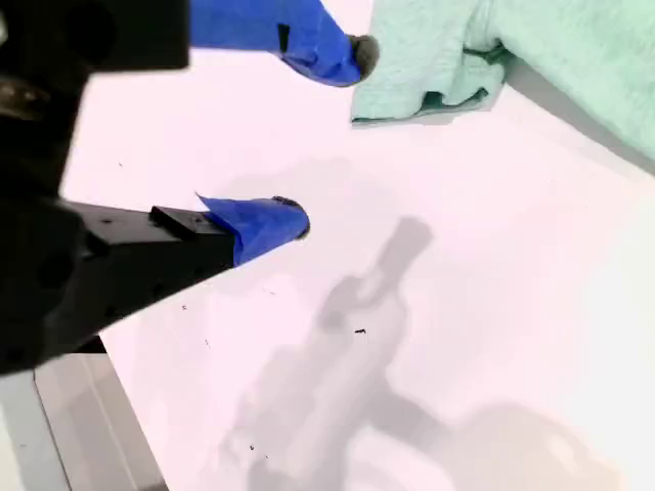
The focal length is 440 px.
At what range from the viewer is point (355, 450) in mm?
173

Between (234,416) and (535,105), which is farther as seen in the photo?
(234,416)

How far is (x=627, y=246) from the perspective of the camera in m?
0.13

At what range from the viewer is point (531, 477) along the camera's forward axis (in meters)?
0.14

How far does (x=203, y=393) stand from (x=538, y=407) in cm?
16.3

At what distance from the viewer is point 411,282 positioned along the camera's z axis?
17.0 centimetres

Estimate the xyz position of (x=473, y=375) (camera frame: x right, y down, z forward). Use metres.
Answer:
(0.042, 0.052, 0.151)

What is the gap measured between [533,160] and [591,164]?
17 mm

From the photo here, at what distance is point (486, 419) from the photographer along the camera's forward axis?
14.7cm

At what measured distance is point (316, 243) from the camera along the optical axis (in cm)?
20.0

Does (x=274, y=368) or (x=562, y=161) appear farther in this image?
(x=274, y=368)

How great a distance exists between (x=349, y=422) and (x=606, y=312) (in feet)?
0.34

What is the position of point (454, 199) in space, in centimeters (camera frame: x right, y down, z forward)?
(3.9, -1.5, 16.5)

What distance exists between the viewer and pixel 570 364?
135mm

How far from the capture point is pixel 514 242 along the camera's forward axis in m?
0.15

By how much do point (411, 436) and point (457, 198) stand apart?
97 millimetres

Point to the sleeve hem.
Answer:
(440, 60)
